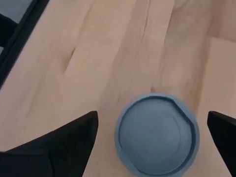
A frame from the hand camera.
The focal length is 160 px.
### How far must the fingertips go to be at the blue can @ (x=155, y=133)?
Around 1.6 centimeters to the blue can @ (x=155, y=133).

